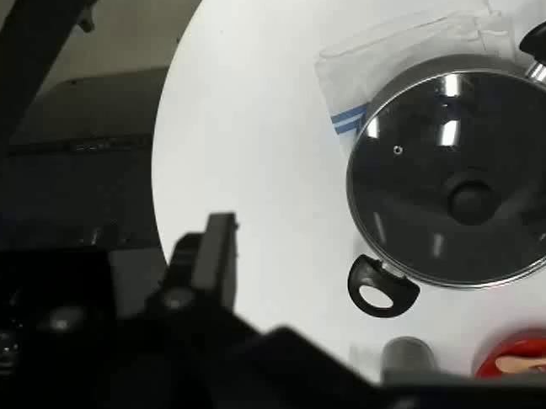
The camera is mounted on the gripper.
**For a two-finger grasp, how wide is the knob?**
4.2 centimeters

**Quick one: depth of the lid?**
61.8 centimeters

**Checking: how far is the knob from my camera right now?**
59.4 centimeters

